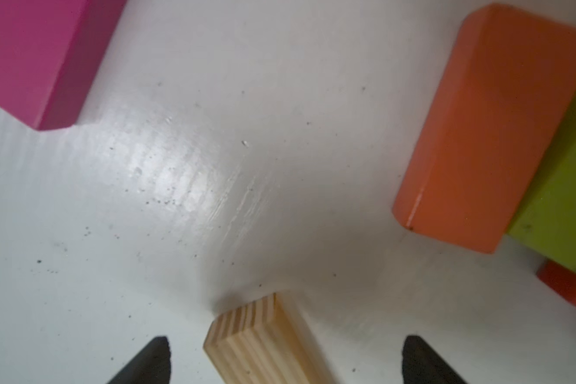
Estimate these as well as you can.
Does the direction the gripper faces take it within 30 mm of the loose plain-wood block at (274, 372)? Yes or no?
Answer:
Yes.
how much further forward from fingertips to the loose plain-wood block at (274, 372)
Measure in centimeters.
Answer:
0.7 cm from the fingertips.
